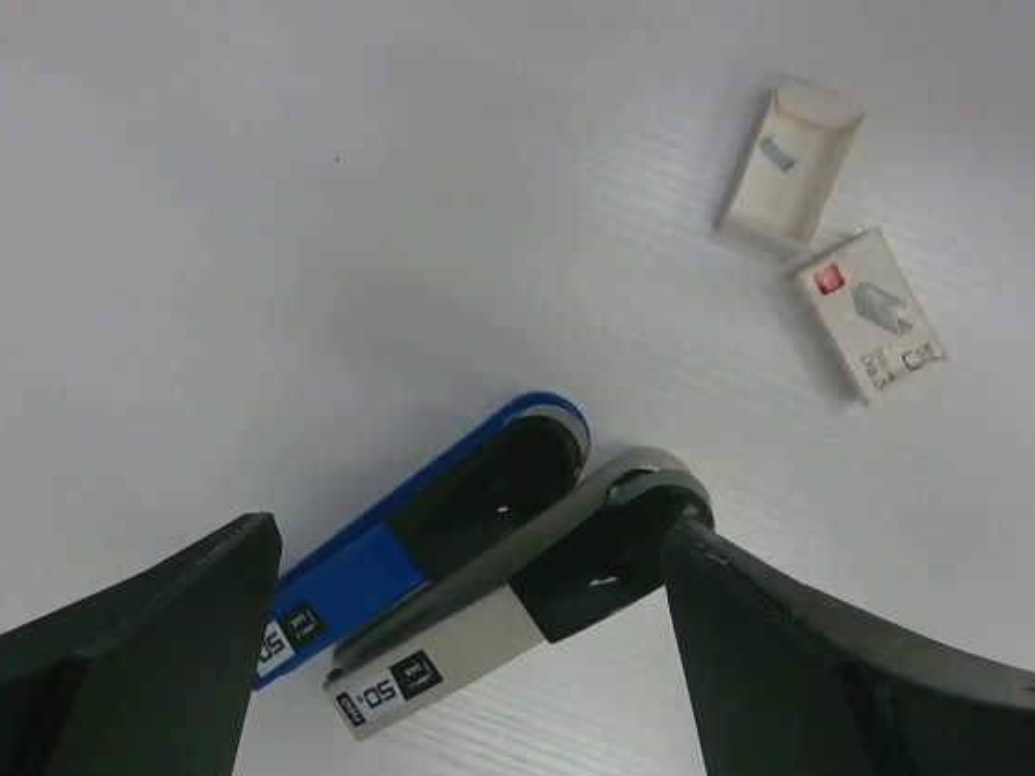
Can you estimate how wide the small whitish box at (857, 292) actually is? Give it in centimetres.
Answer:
3.1 centimetres
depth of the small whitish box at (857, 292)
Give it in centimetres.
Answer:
24.7 centimetres
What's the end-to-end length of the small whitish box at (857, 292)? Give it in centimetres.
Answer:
5.1 centimetres
